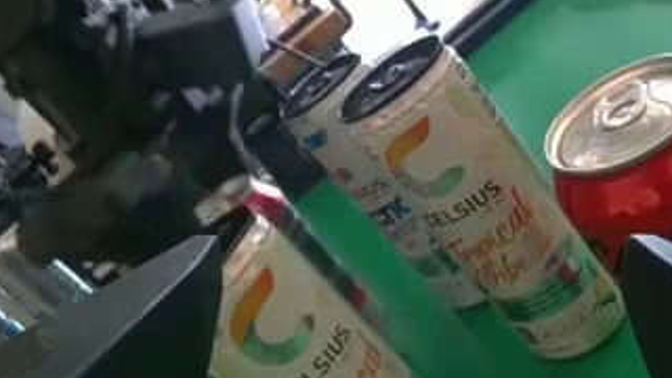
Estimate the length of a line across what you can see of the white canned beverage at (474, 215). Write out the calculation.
Actual size ≈ 5.2 cm
Opposite edges: (441, 243), (534, 167)
Size in the image = sqrt((534 - 441)^2 + (243 - 167)^2) = 120 px
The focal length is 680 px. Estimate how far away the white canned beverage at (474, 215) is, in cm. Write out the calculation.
Distance = focal length * actual size / size in the image = 680 * 5.2 / 120 = 29.5 cm
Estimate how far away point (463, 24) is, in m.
0.807
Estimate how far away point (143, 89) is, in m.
0.318
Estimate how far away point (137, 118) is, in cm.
31.3
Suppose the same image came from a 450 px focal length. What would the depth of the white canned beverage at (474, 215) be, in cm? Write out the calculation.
Distance = focal length * actual size / size in the image = 450 * 5.2 / 120 = 19.5 cm
